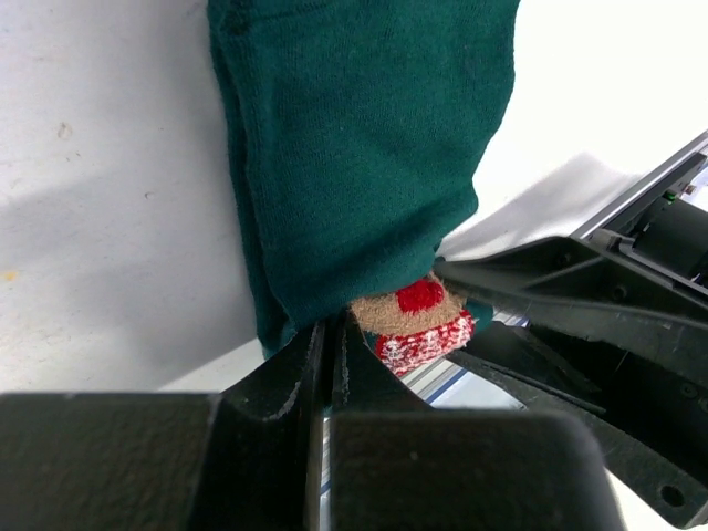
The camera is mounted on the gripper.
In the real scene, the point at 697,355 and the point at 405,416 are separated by 15.5 centimetres, point to point.
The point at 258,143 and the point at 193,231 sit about 2.7 centimetres from each other.
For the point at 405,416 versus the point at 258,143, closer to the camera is the point at 405,416.
